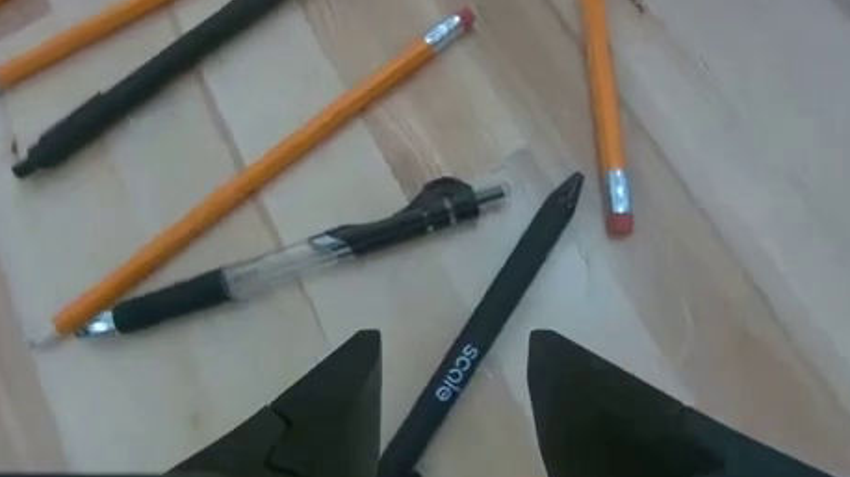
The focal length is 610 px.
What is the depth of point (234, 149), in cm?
21.1
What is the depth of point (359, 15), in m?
0.218
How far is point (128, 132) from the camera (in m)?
0.218
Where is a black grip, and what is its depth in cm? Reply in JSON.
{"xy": [193, 294], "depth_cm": 19.1}
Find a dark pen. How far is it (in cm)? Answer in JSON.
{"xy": [444, 206], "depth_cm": 18.7}
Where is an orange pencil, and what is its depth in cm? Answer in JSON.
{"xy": [231, 195], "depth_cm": 20.2}
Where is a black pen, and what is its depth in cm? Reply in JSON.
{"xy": [77, 130], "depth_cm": 21.4}
